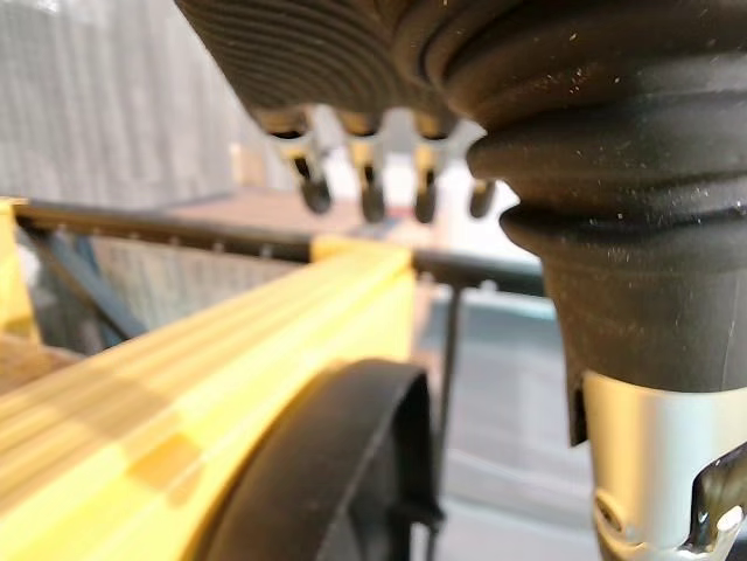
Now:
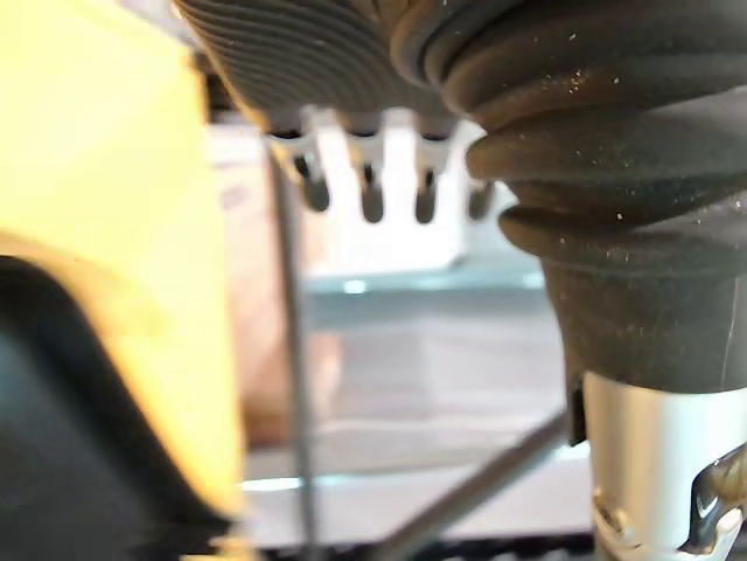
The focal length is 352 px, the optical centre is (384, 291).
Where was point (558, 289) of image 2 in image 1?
on the gripper
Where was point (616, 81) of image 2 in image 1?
on the gripper
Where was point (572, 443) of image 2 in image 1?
on the gripper
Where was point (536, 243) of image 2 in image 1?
on the gripper
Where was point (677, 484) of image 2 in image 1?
on the gripper
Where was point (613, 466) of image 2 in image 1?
on the gripper
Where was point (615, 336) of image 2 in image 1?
on the gripper
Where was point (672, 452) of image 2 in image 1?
on the gripper
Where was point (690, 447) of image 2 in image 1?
on the gripper
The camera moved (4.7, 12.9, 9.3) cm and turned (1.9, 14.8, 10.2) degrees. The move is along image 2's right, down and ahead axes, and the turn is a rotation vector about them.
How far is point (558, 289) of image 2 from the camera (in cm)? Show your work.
Same point in image 1: it moves with the camera, so can't triangulate
Depth ~ 6.6 cm
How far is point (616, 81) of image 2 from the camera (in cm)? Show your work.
Same point in image 1: it moves with the camera, so can't triangulate
Depth ~ 4.5 cm
